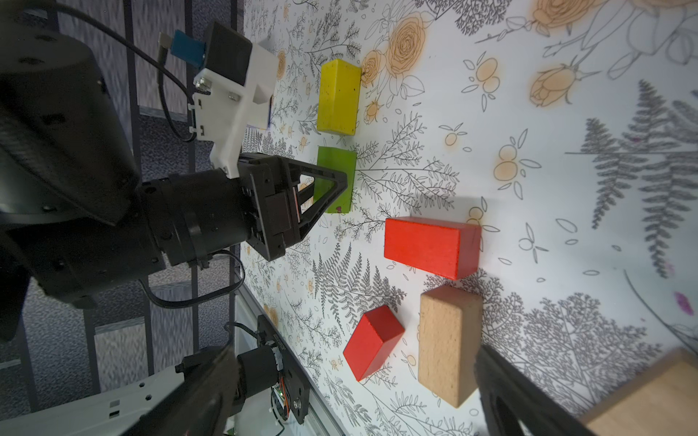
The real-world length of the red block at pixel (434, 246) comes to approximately six centimetres.
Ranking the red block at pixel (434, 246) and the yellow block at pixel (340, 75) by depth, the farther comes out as the yellow block.
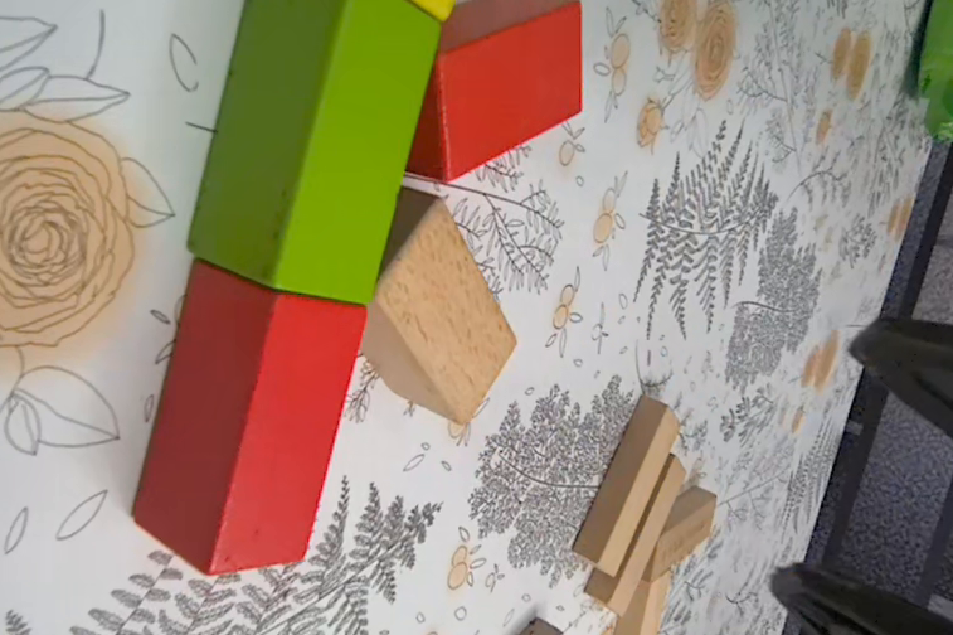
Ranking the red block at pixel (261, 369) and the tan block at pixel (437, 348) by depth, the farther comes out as the tan block.
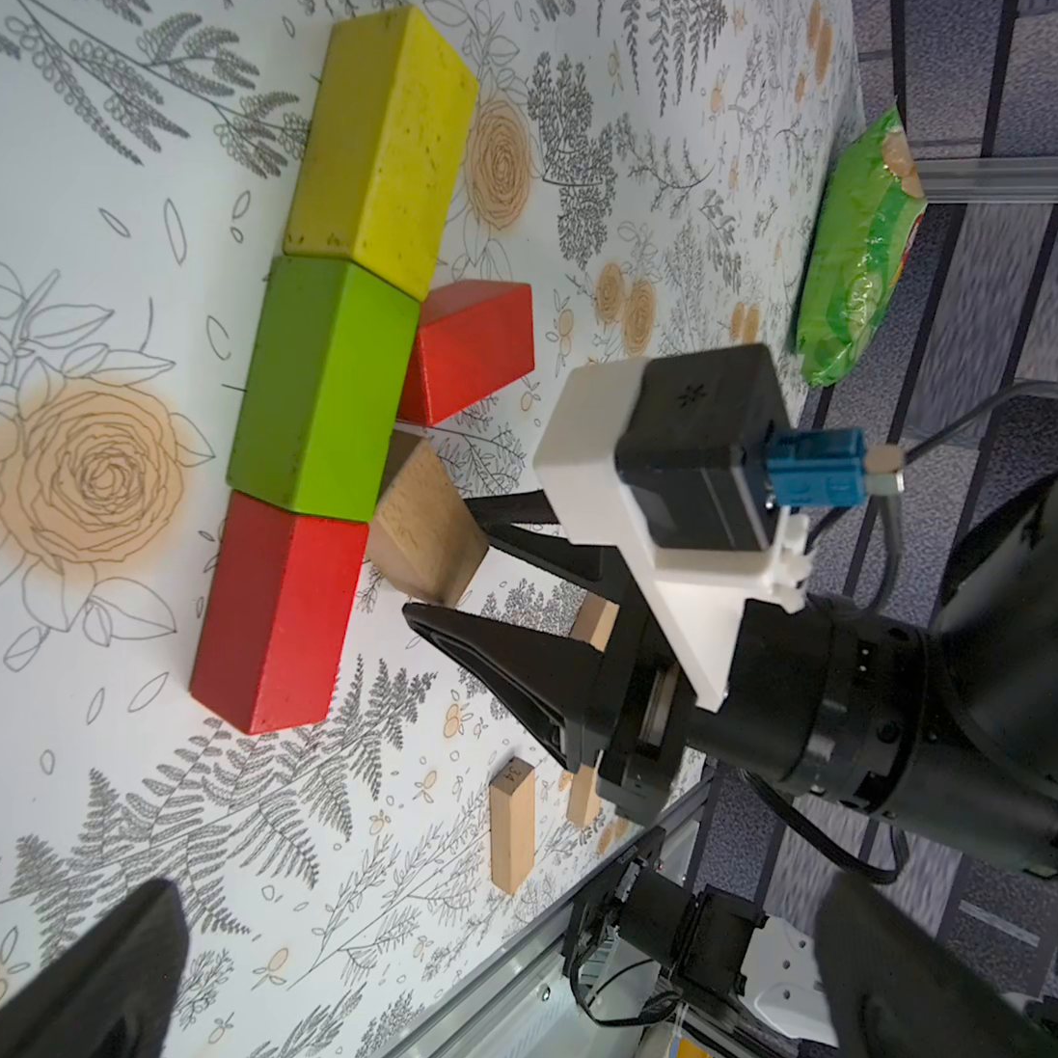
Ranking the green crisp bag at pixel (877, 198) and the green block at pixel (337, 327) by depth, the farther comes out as the green crisp bag.
